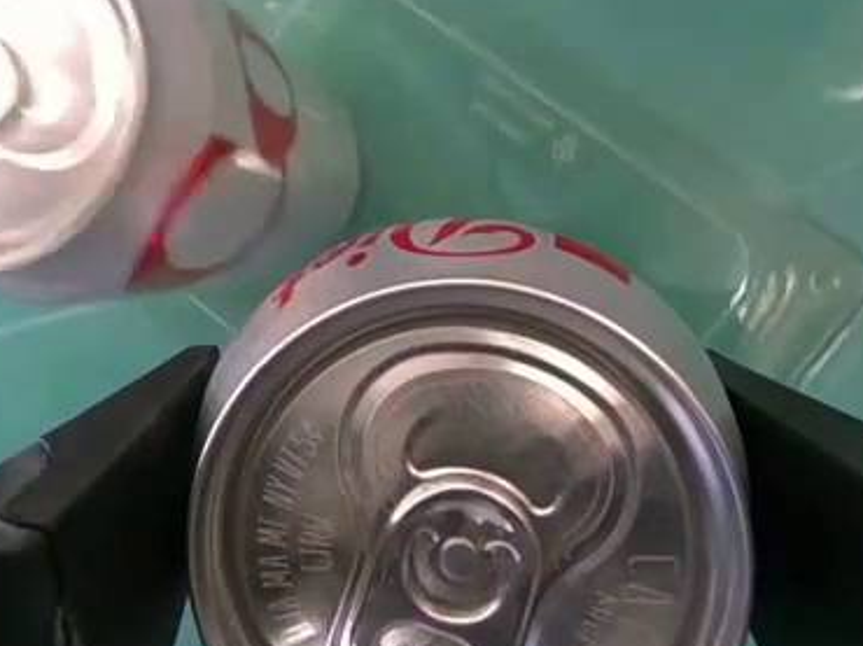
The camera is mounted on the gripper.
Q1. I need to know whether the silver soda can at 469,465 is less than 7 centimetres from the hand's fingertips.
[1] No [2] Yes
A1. [2] Yes

